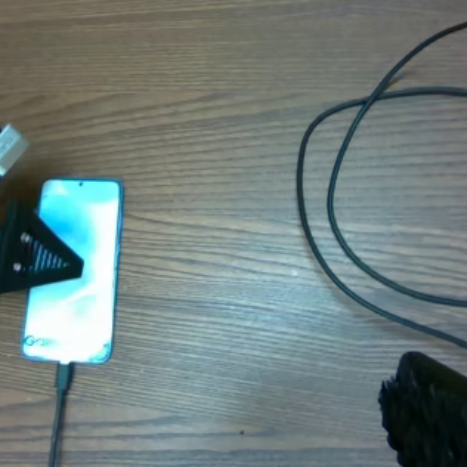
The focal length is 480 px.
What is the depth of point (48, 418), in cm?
39.9
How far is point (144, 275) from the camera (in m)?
0.42
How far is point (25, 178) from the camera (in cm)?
47.1
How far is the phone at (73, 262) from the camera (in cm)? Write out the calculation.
True span ~ 16.3 cm
Opposite edges: (65, 363), (80, 178)
Span in pixels = sqrt((80 - 65)**2 + (363 - 178)**2) = 186 px
Depth = focal length * true span / span in pixels = 480 * 16.3 / 186 = 42.1 cm
